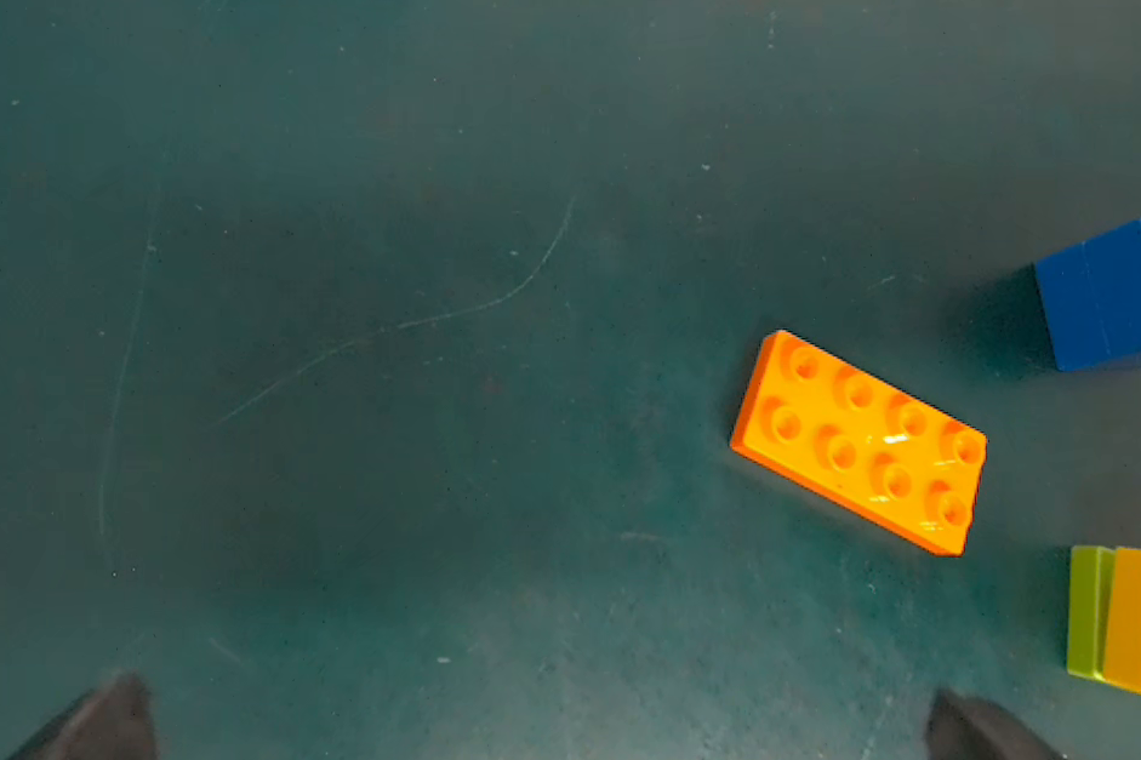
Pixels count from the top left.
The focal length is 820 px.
### Edge to edge, how wide is the orange plate at <829, 426> in cm?
3.2 centimeters.

### How far is the orange plate at <829, 426> from where the picture was taken in cm?
21.0 centimeters.

### What's the overall length of the orange plate at <829, 426> in cm?
6.4 centimeters.

